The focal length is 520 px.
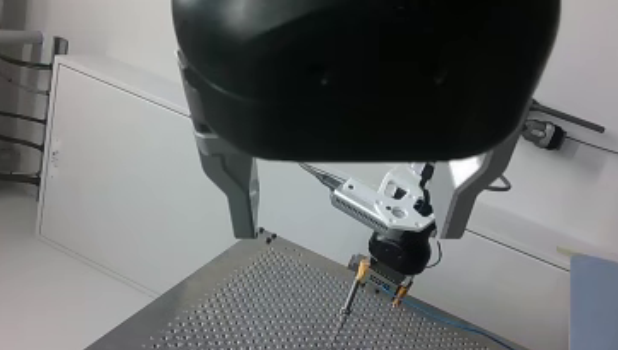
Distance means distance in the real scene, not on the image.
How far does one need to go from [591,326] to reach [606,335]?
3.3 centimetres

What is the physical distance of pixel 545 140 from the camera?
4.716ft

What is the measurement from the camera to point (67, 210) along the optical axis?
6.156ft

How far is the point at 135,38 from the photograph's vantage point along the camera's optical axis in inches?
72.36

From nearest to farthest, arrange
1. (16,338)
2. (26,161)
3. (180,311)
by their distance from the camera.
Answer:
(180,311) → (16,338) → (26,161)

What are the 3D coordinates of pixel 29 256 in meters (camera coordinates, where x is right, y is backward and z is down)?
(-1.000, -1.855, 0.294)

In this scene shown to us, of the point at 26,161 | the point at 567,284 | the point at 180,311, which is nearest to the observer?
the point at 180,311

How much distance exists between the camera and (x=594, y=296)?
3.960 feet

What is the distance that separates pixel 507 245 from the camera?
1.40 m

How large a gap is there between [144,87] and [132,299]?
730 mm

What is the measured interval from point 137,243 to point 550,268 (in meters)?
1.32

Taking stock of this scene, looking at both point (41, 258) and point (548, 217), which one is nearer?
point (548, 217)

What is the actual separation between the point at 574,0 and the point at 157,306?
4.338ft

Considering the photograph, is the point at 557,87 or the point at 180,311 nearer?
the point at 180,311

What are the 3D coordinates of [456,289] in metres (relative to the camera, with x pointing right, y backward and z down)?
(0.423, -1.472, 0.328)

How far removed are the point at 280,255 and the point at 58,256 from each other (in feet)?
4.09

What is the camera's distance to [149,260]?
5.947 feet

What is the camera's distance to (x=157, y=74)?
72.70 inches

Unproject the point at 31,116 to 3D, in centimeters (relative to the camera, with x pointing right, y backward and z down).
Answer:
(-108.6, -205.4, -22.6)

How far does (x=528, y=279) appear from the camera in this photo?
54.98 inches

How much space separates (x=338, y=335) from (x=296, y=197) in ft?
2.65

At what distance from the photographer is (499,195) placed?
161.5 cm
